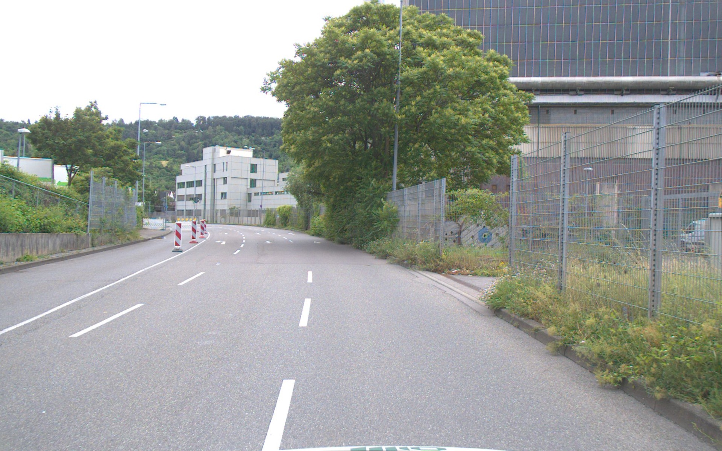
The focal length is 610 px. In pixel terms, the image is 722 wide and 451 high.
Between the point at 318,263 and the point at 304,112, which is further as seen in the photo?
the point at 304,112

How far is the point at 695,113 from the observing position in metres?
5.71

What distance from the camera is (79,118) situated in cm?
3472

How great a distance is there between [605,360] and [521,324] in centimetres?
272

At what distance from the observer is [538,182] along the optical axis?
33.3ft

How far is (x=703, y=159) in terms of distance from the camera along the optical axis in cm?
557

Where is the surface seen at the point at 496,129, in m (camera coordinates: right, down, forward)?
(6.33, -4.32, 29.79)

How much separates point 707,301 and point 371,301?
7106mm

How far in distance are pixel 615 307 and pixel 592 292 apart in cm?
38

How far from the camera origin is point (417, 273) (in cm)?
1807

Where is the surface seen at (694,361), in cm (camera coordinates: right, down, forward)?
(275, 112, 509)

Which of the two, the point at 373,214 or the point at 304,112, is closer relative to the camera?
the point at 373,214

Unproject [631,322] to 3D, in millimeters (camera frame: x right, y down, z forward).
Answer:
(2945, 1066, 6748)

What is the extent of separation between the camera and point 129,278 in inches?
627

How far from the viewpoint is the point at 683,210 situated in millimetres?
5834

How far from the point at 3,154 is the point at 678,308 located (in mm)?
36268

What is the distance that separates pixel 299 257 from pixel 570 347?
18392mm

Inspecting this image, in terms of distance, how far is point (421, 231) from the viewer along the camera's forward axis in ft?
69.3

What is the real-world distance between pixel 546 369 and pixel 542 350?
3.10ft

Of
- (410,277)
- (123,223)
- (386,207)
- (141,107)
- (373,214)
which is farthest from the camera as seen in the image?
(141,107)

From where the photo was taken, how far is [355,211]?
32324 millimetres

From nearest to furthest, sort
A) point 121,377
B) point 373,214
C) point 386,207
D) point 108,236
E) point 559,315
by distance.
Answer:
point 121,377 < point 559,315 < point 386,207 < point 373,214 < point 108,236

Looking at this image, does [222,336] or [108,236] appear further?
[108,236]
